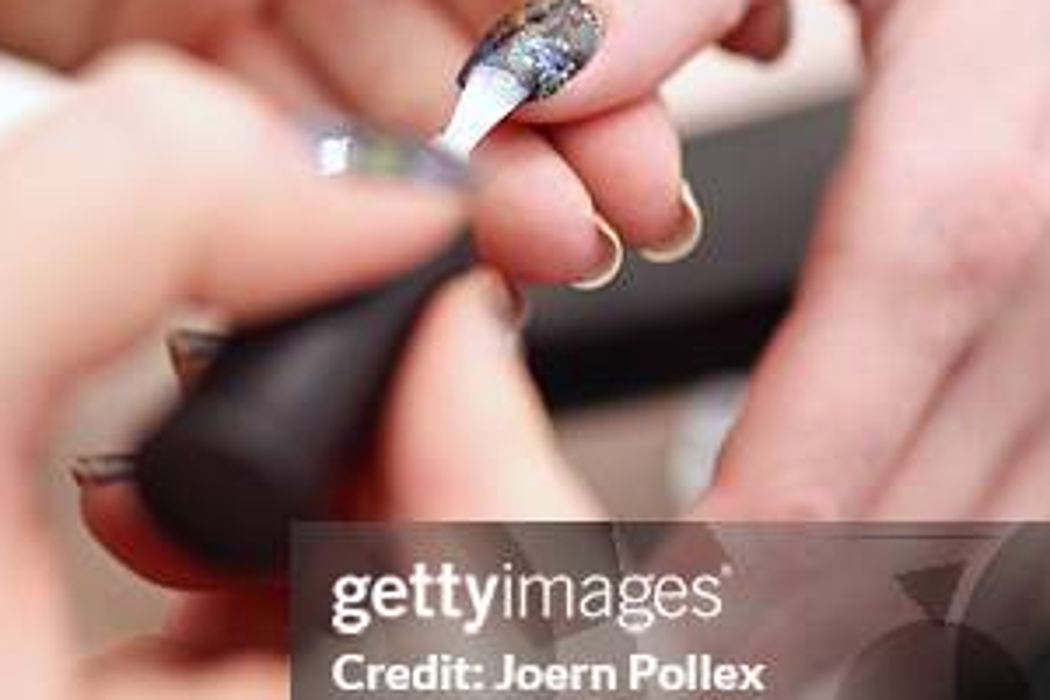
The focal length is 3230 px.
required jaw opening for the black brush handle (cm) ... 1.4
